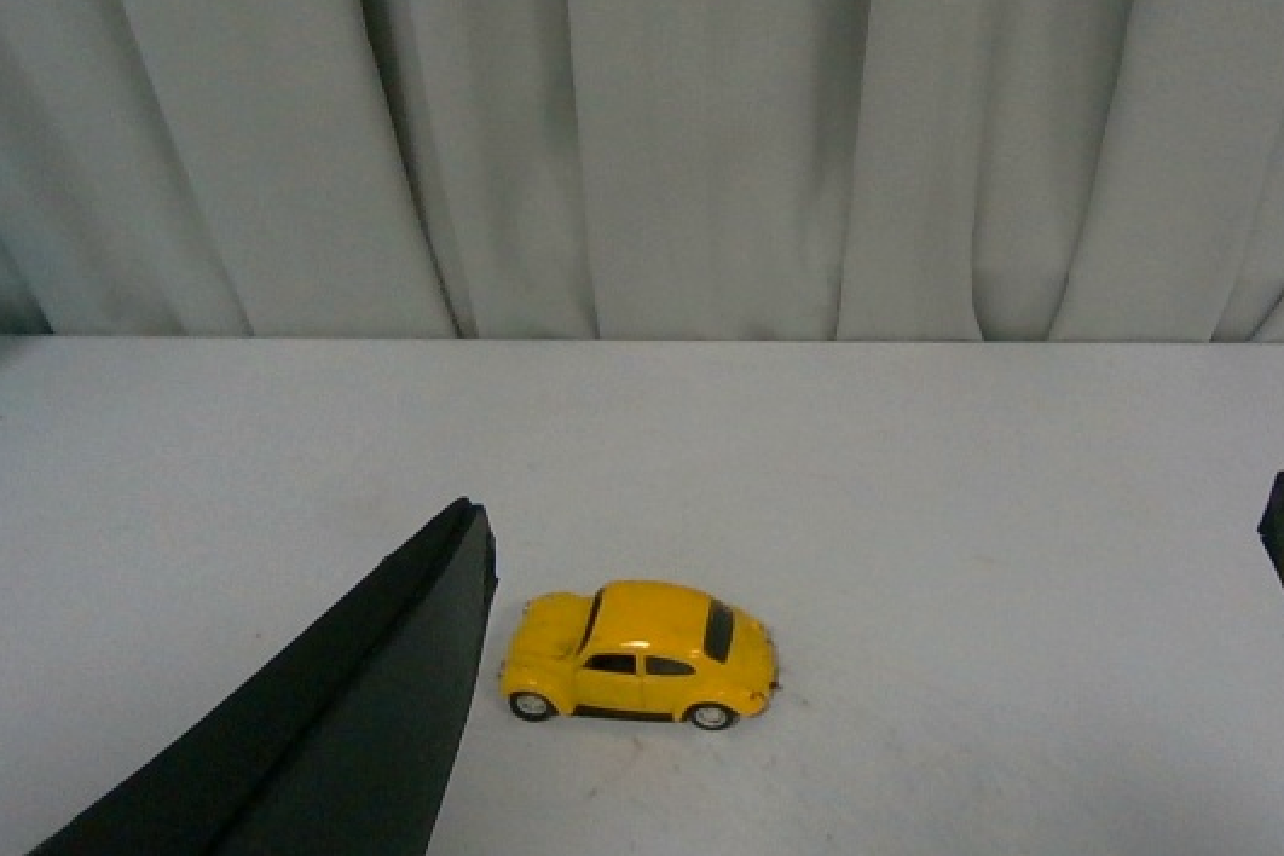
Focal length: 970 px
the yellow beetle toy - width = 1.9 in.
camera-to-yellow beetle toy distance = 13.8 in.
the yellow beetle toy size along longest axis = 4.1 in.
